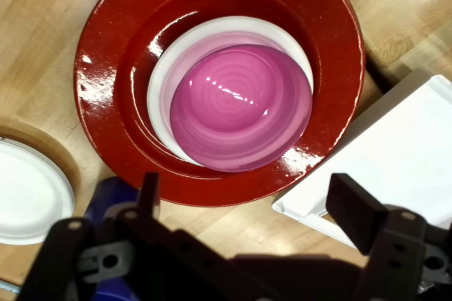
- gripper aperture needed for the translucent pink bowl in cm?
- 12 centimeters
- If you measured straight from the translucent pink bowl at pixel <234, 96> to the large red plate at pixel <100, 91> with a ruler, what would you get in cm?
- 12 centimeters
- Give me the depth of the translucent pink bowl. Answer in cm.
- 30 centimeters
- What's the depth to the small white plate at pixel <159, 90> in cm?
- 28 centimeters
